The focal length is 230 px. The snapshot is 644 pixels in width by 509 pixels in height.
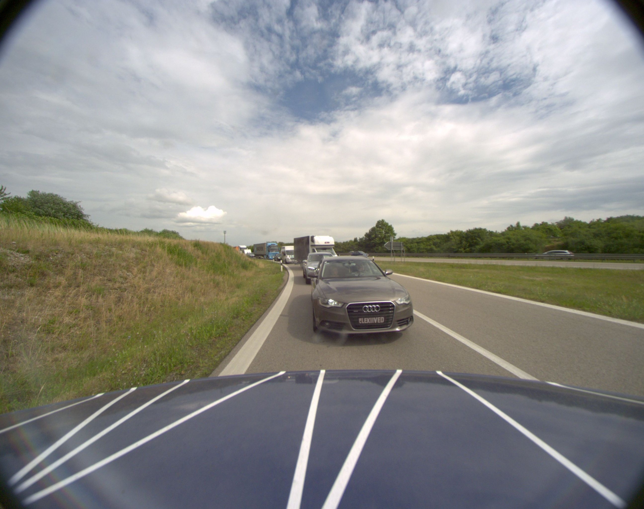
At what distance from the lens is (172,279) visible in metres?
9.92

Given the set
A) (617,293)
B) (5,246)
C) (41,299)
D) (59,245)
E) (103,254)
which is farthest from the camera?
(617,293)

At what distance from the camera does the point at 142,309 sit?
7.06 metres

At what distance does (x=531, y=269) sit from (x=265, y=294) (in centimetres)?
2207

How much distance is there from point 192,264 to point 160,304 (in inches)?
224

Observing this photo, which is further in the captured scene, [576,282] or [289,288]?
[576,282]

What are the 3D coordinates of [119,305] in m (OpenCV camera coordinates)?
(-5.99, 1.41, 6.63)

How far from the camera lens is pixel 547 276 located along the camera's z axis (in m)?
15.7

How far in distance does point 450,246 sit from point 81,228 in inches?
2603

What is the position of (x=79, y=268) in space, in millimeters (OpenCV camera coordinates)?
(-7359, 331, 6831)

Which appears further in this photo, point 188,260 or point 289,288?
point 188,260

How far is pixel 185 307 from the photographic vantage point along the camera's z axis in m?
8.07

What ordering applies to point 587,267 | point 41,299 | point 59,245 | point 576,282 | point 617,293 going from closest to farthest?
point 41,299
point 59,245
point 617,293
point 576,282
point 587,267

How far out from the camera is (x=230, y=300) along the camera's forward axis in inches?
364

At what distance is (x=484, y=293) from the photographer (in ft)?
27.6

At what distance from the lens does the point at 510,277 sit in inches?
591

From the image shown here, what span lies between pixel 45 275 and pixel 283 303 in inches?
244

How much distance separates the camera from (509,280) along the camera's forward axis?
1393 cm

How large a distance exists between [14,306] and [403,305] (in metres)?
7.86

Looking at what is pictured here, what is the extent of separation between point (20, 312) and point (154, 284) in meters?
4.15

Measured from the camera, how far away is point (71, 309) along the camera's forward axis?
5475mm

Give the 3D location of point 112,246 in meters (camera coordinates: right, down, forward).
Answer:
(-9.25, -0.47, 9.92)

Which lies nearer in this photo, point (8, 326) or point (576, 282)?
point (8, 326)
